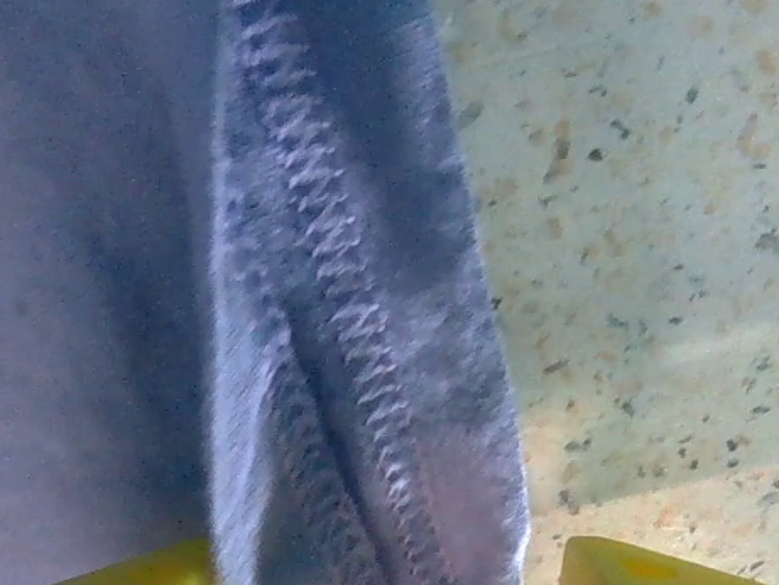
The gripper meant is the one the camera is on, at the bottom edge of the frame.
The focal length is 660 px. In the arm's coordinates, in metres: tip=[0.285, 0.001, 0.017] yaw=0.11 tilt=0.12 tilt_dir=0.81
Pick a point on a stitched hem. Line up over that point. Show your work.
Stitched hem: at (354, 420)
Where the gripper would land: (395, 555)
Gap right in the image ≈ -0.006 m
Gap up in the image ≈ 0.023 m
Image right, in the arm's axes = (cos(yaw), sin(yaw)) = (cos(0.11), sin(0.11)) = (0.994, 0.110)
Image up, in the arm's axes = (-sin(yaw), cos(yaw)) = (-0.110, 0.994)
Move = gap right · image right + gap up · image up = -0.006 · (0.994, 0.110) + 0.023 · (-0.110, 0.994) = (-0.008, 0.022) m
New position = tip + move = (0.285, 0.001) + (-0.008, 0.022) = (0.277, 0.023) m
Distance to move = √((-0.008)² + 0.022²) = 0.023 m
Already lined up (within 0.02 m)? 0.023 ≥ 0.02, so no
